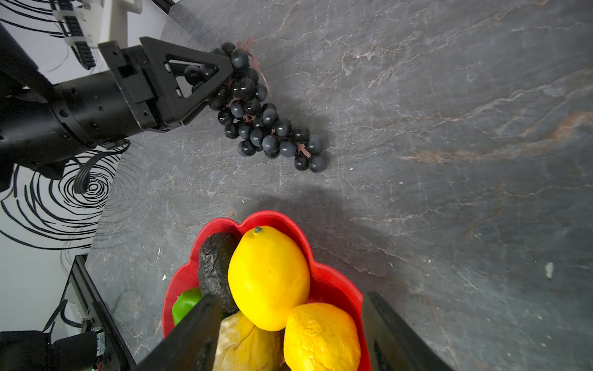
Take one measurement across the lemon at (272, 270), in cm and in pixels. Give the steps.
True span: about 6.8 cm
Opposite edges: (240, 310), (295, 243)
Span in pixels = sqrt((295 - 240)^2 + (310 - 243)^2) = 87 px
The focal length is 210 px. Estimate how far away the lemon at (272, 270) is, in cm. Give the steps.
Distance from the camera = focal length * true span / span in pixels = 210 * 6.8 / 87 = 16.4 cm
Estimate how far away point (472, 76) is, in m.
0.172
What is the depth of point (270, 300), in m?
0.155
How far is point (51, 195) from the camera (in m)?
0.524
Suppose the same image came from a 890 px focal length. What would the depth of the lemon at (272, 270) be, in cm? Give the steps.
Distance from the camera = focal length * true span / span in pixels = 890 * 6.8 / 87 = 69.6 cm
